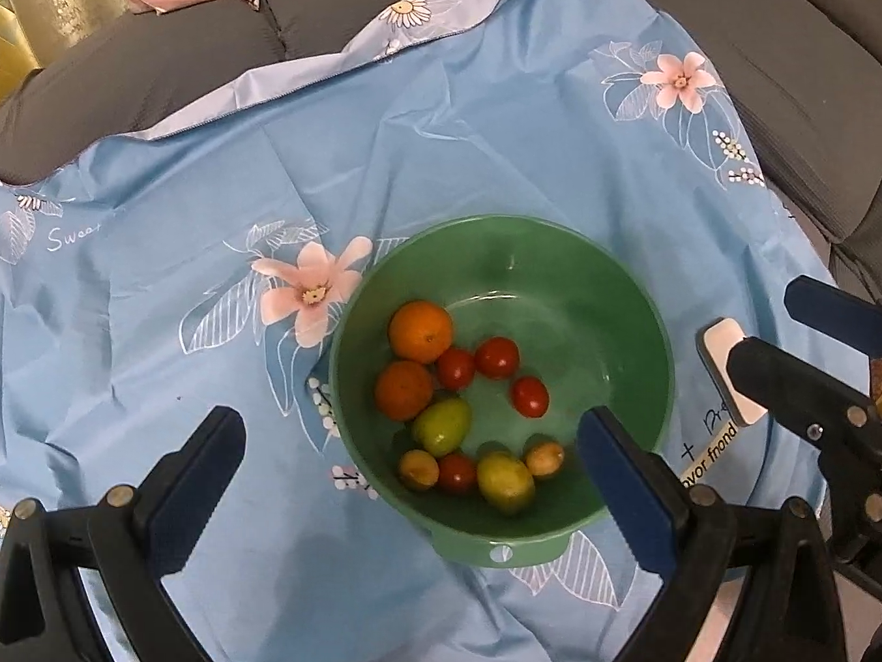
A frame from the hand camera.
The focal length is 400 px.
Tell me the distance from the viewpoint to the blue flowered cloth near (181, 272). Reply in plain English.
The camera is separated from the blue flowered cloth near (181, 272) by 34.3 centimetres.
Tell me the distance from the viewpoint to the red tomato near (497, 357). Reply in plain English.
The camera is separated from the red tomato near (497, 357) by 27.0 centimetres.
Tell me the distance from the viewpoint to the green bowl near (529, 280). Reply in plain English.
The camera is separated from the green bowl near (529, 280) by 29.5 centimetres.
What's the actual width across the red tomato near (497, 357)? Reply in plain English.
Side to side, the width of the red tomato near (497, 357) is about 3.1 centimetres.
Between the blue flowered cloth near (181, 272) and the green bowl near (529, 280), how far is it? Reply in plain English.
As the crow flies, the green bowl near (529, 280) to the blue flowered cloth near (181, 272) is 32.0 centimetres.
